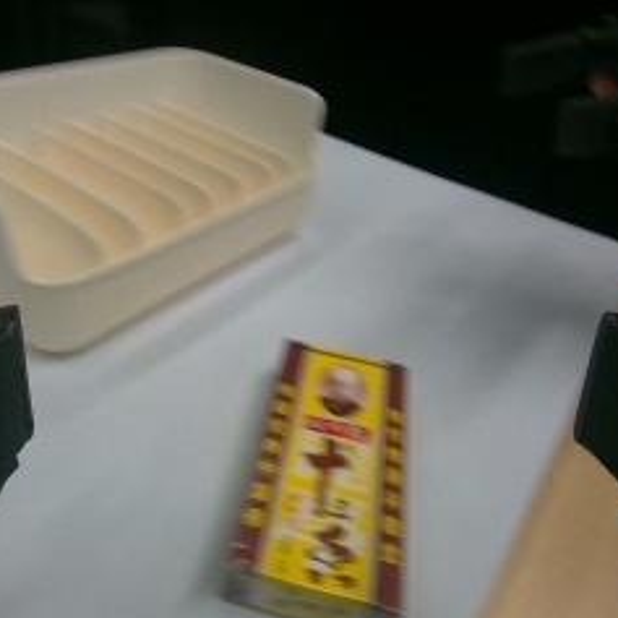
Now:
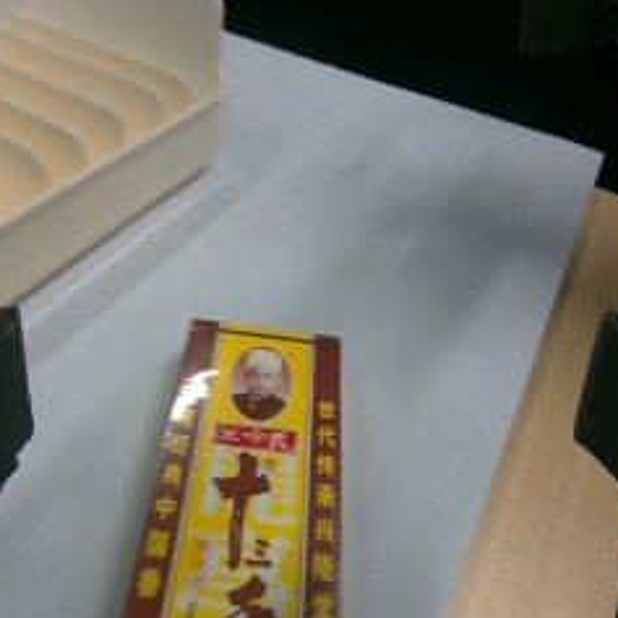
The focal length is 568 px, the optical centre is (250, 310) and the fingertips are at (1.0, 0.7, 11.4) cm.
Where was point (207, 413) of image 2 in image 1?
[298, 406]
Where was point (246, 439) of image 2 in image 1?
[330, 428]
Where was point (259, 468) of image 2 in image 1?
[340, 449]
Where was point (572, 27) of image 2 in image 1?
[595, 139]
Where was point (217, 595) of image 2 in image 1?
[306, 533]
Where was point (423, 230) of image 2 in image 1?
[475, 296]
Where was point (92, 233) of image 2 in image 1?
[207, 267]
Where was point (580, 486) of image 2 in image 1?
[612, 522]
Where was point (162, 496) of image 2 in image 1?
[263, 460]
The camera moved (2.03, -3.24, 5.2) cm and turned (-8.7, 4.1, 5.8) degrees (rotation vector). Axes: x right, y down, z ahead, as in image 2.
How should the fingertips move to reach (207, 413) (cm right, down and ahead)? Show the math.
In image 1: (298, 406)
Lens distortion: small
Without the rotation = (298, 406) rotated by (8.7, -4.1, -5.8) degrees = (262, 316)
Parallax in y = 316 - 413 = -97 px
Pixels from centre = 316 - 310 = 6 px
Depth = (focal length * move down - pixels from centre * move ahead) / parallax = (568 * (-3.24) - 6 * 5.2) / (-97) = (-1840.32 - 31.2) / (-97) = -1871.52 / (-97) = 19.3 cm
Right of the camera = (x - centre x) * depth / focal length = (207 - 250) * 19.3 / 568 = -1.5 cm
Down from the camera = (y - centre y) * depth / focal length = (413 - 310) * 19.3 / 568 = 3.5 cm
Offset = (right, down, depth) - fingertips = (-1.5, 3.5, 19.3) - (1.0, 0.7, 11.4) = (-2.5, 2.8, 7.9) cm
Is that point where the fingertips would close? no
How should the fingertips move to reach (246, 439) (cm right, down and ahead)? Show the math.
In image 1: (330, 428)
Lens distortion: small
Without the rotation = (330, 428) rotated by (8.7, -4.1, -5.8) degrees = (295, 333)
Parallax in y = 333 - 439 = -106 px
Pixels from centre = 333 - 310 = 23 px
Depth = (focal length * move down - pixels from centre * move ahead) / parallax = (568 * (-3.24) - 23 * 5.2) / (-106) = (-1840.32 - 119.6) / (-106) = -1959.92 / (-106) = 18.5 cm
Right of the camera = (x - centre x) * depth / focal length = (246 - 250) * 18.5 / 568 = -0.1 cm
Down from the camera = (y - centre y) * depth / focal length = (439 - 310) * 18.5 / 568 = 4.2 cm
Offset = (right, down, depth) - fingertips = (-0.1, 4.2, 18.5) - (1.0, 0.7, 11.4) = (-1.1, 3.5, 7.1) cm
Is that point where the fingertips would close? no
